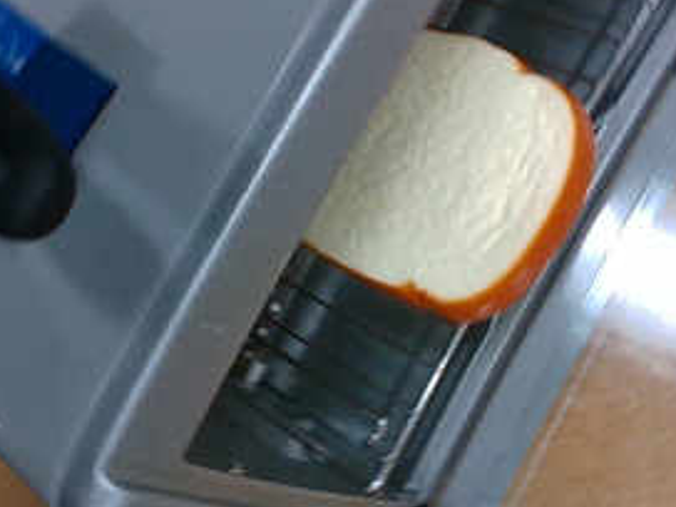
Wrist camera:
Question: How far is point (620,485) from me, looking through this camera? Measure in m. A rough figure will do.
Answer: 0.36 m.

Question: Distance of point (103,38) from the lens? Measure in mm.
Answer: 245 mm.

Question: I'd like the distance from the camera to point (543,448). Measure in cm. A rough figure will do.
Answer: 39 cm.

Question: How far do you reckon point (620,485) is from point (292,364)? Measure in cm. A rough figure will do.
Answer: 17 cm.

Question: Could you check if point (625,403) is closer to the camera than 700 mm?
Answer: Yes.

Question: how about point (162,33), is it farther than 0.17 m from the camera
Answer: Yes.

